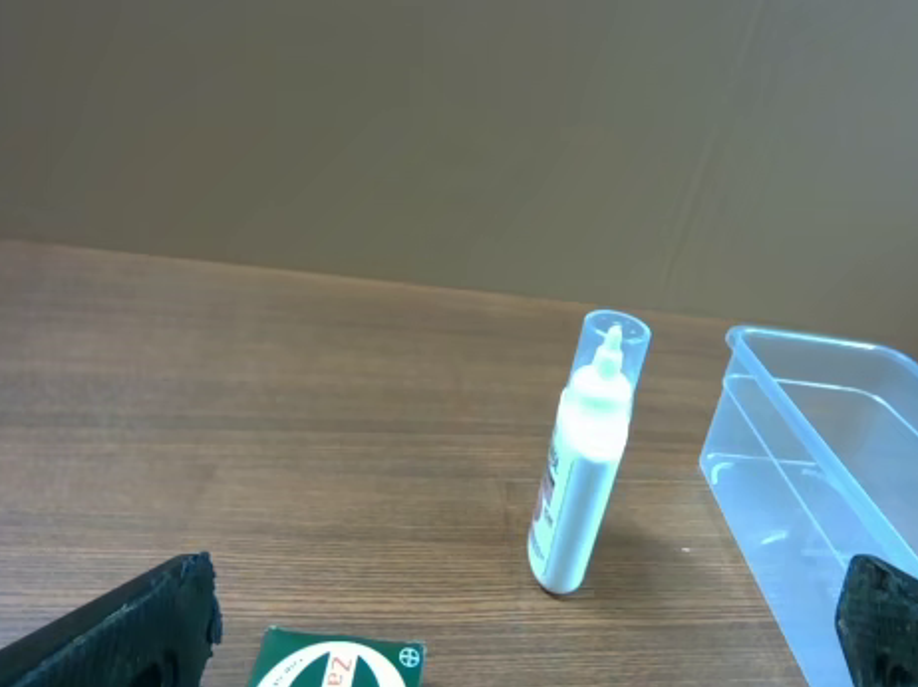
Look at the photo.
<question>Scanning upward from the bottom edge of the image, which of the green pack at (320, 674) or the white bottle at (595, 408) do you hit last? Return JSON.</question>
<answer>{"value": "the white bottle"}</answer>
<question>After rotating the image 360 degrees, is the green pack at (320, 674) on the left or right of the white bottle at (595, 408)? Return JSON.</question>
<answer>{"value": "left"}</answer>
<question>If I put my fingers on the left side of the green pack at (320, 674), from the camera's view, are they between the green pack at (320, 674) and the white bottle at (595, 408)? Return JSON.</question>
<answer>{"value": "no"}</answer>
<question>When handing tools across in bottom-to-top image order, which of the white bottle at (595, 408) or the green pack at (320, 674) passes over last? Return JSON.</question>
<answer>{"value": "the white bottle"}</answer>
